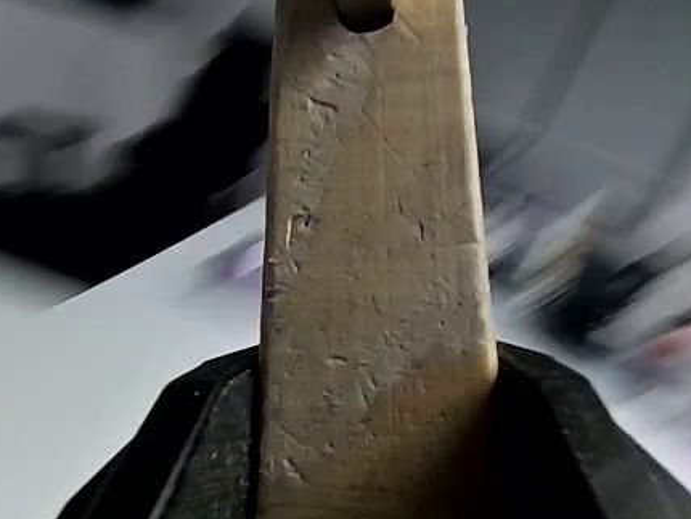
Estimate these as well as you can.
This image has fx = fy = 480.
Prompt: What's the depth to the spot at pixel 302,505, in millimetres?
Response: 69 millimetres

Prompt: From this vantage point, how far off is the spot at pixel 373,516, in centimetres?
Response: 6.8 centimetres

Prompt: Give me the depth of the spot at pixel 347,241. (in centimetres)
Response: 8.5 centimetres

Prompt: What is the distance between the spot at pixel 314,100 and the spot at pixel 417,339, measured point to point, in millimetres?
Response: 50 millimetres

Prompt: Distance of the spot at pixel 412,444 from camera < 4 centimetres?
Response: No

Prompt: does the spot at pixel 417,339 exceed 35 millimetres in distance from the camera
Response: Yes

